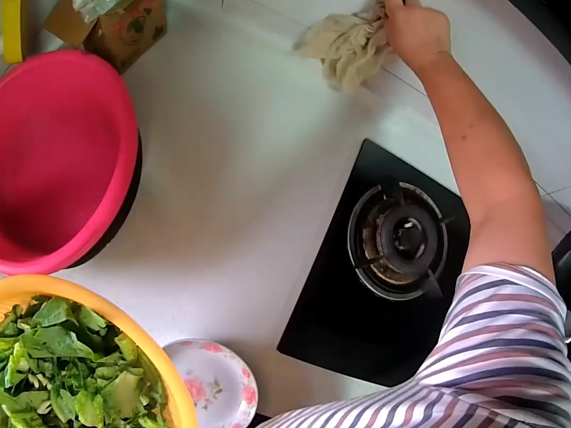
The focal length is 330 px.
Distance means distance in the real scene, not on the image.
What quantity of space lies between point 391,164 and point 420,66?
0.257 metres

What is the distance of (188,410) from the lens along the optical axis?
247 millimetres

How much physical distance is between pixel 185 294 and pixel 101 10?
453mm

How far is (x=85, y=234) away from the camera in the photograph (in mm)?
323

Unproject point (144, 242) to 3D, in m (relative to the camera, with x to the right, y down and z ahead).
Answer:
(-0.217, 0.045, 0.472)

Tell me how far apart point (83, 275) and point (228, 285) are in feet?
0.797

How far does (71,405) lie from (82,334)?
0.304ft

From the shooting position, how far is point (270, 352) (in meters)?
0.482

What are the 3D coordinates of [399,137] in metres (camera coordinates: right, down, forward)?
(0.220, -0.146, 0.595)

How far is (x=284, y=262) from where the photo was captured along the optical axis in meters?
0.504

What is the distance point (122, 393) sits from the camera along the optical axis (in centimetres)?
26.6

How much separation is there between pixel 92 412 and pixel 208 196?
0.353 m

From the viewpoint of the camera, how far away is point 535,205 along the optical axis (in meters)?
0.241

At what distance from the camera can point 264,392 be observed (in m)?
0.464

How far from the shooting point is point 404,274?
54.3cm

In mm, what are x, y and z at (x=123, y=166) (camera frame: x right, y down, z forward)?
(-190, -54, 348)

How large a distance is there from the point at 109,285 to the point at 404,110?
2.031 feet

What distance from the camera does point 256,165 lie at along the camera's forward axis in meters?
0.523
